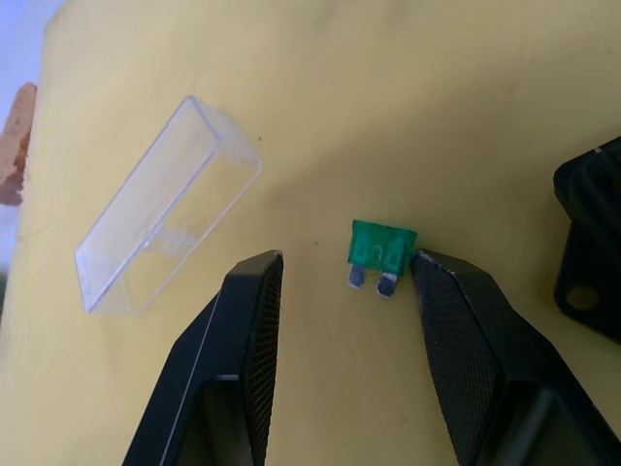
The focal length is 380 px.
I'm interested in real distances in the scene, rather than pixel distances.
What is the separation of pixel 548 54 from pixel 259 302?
0.093 m

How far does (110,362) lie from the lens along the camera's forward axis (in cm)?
16.6

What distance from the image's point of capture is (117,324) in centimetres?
16.8

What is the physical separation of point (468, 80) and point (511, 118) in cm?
1.8

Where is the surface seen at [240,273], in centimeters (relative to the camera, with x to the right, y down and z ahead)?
(-1.4, 0.8, 7.7)

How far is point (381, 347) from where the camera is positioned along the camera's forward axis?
9.8 centimetres

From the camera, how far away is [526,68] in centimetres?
9.6

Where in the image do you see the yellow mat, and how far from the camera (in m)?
(436,97), 0.109 m

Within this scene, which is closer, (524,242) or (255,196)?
(524,242)

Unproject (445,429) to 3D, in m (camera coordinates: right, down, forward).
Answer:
(0.030, 0.044, 0.084)

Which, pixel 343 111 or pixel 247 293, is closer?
pixel 247 293

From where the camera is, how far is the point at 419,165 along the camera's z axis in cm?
10.6

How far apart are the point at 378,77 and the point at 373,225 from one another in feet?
0.171

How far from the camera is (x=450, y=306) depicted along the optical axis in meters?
0.072

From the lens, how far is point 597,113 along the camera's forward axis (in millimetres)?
84

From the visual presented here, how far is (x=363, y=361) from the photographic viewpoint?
0.325 feet

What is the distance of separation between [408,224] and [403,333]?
2.9cm

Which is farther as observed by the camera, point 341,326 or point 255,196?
point 255,196
